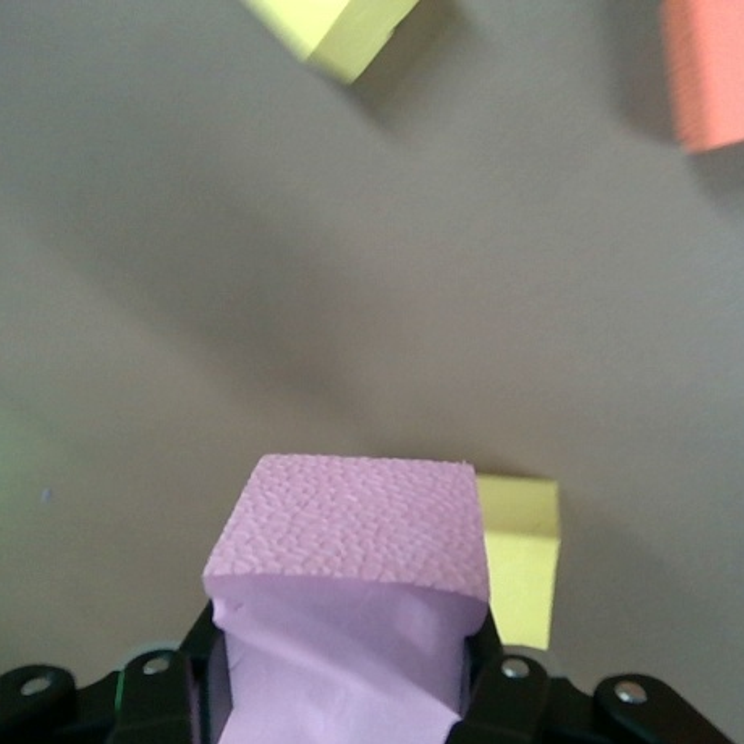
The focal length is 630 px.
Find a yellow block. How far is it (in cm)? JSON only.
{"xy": [521, 508], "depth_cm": 29.9}
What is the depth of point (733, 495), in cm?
30.6
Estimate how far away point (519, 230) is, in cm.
29.2
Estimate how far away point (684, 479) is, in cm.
31.0
